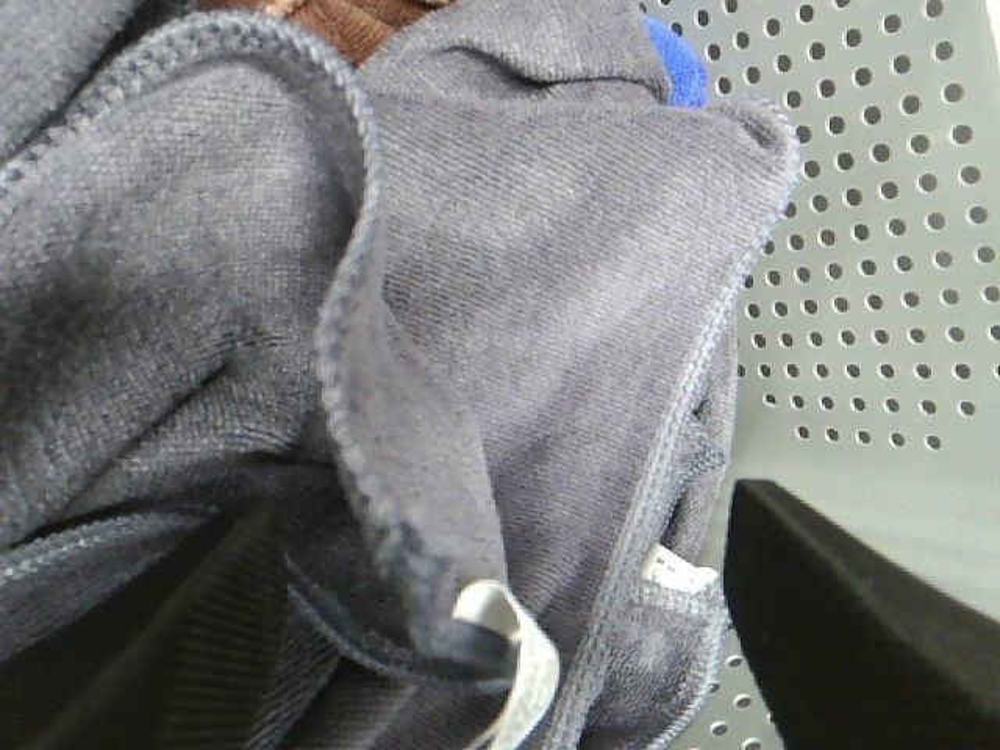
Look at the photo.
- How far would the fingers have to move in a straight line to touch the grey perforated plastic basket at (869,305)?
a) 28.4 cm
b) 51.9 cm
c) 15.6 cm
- c) 15.6 cm
